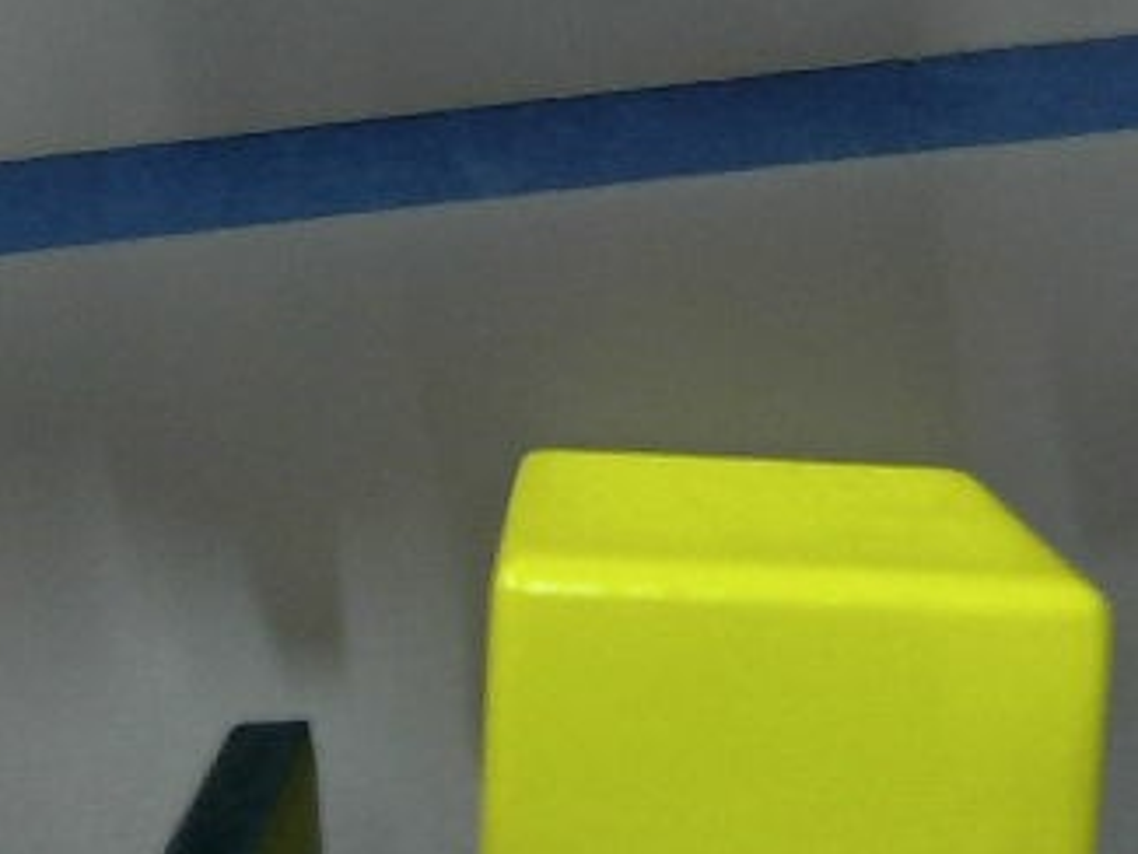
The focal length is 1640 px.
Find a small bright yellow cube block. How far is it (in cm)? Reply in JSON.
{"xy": [796, 691], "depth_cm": 13.8}
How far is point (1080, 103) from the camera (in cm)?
18.3
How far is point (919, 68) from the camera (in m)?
0.18
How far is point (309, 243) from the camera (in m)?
0.18
